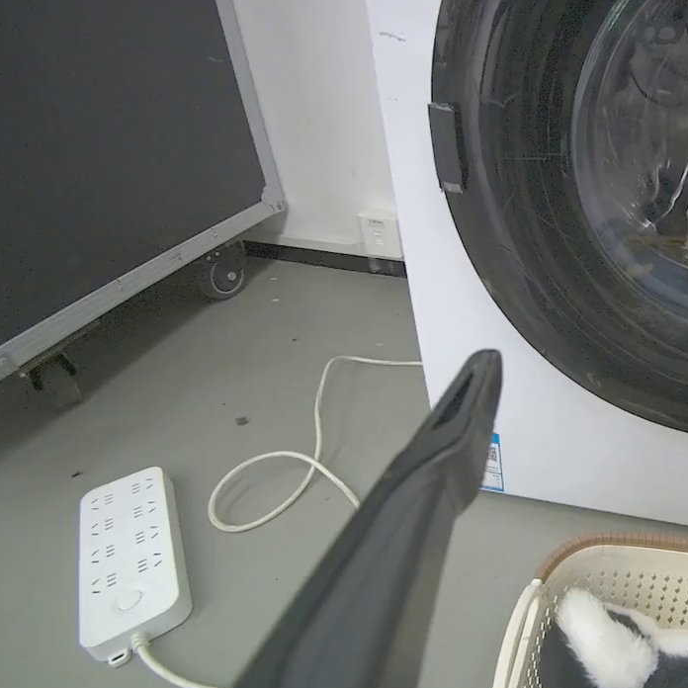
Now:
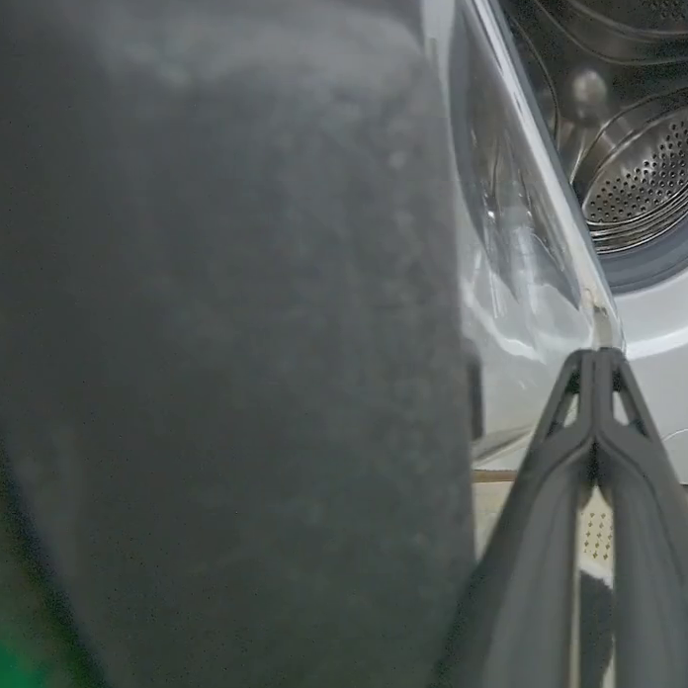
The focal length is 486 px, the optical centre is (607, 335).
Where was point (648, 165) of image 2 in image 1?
out of view
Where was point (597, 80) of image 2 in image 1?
out of view
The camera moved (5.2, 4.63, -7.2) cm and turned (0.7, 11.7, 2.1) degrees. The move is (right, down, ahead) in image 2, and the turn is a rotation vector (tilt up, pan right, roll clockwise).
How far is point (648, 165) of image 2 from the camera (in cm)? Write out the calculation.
Same point in image 1: out of view, so can't triangulate
Estimated depth ≈ 82.1 cm
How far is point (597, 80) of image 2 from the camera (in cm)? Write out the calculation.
Same point in image 1: out of view, so can't triangulate
Estimated depth ≈ 75.1 cm
